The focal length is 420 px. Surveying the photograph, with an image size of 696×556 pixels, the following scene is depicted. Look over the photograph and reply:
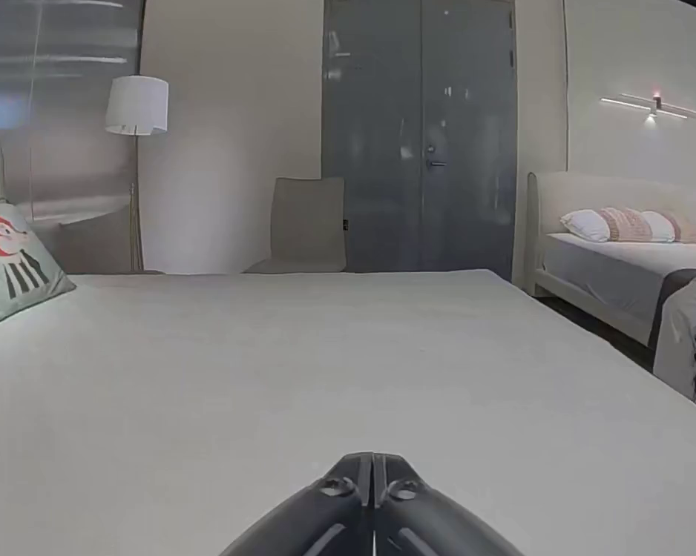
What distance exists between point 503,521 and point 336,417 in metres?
0.265

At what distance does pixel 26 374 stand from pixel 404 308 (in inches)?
32.86

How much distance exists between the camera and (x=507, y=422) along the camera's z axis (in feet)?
1.671

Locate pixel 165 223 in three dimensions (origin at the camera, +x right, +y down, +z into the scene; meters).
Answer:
(-1.346, -0.395, 2.925)

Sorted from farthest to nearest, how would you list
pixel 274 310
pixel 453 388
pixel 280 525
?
pixel 274 310 → pixel 453 388 → pixel 280 525

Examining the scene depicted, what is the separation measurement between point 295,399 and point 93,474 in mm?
296

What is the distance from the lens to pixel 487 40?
270.1 cm

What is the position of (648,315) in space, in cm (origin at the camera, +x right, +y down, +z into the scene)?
(137.3, 17.7, 160.9)

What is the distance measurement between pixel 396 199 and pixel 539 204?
40.45 inches

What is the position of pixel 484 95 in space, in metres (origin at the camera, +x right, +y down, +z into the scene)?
(0.986, -1.348, 2.799)

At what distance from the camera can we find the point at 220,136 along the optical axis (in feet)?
9.235

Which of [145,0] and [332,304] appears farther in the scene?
[145,0]

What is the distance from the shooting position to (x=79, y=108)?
6.589 feet

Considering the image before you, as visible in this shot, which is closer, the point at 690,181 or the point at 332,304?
the point at 332,304

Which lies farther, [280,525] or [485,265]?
[485,265]

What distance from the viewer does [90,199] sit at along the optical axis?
7.261 ft

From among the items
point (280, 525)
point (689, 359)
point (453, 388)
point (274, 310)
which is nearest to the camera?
point (280, 525)

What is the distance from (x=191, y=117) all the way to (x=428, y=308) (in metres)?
2.524

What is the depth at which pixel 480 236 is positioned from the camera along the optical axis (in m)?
3.033

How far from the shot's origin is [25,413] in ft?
1.627

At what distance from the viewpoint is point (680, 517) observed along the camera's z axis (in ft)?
0.946

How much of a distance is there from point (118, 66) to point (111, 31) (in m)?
0.252

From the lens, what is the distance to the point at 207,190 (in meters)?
2.888
